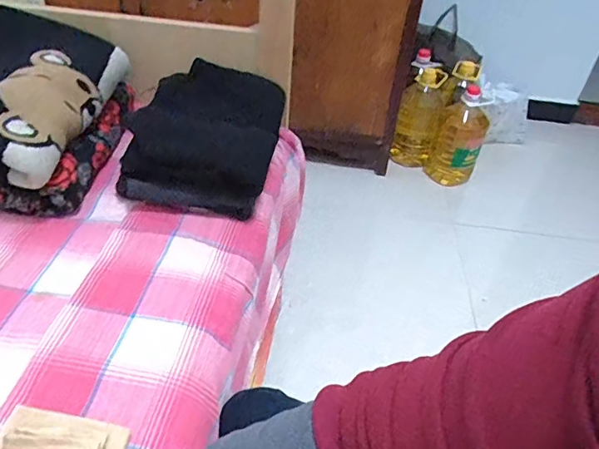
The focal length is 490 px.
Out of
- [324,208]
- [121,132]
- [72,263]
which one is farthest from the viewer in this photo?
[324,208]

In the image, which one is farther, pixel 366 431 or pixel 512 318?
pixel 366 431

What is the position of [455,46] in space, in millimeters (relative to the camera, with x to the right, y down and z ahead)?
(669, -762, 2087)

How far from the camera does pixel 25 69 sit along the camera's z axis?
2.278ft

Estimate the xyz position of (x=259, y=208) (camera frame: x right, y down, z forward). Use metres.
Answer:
(-0.064, -0.026, 0.773)

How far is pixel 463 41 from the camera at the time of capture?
203.3 cm

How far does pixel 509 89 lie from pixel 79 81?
5.417 ft

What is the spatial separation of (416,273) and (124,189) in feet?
3.488

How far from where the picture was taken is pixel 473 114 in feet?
5.514

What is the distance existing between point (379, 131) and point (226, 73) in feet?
3.078

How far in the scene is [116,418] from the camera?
490mm

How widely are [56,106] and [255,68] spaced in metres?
0.334

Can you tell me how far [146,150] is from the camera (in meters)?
0.700

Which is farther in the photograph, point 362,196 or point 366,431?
point 362,196

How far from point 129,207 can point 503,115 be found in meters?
1.485

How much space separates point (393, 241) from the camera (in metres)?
1.548

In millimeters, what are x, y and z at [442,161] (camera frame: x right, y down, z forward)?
(506, -223, 1724)

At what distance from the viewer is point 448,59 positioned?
2.027m

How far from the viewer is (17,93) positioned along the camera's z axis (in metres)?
0.663

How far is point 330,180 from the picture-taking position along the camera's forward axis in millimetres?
1588

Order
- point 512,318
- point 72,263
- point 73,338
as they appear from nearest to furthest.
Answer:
point 512,318 → point 73,338 → point 72,263

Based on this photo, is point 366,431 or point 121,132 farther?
point 121,132

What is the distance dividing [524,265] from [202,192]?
1.139 m
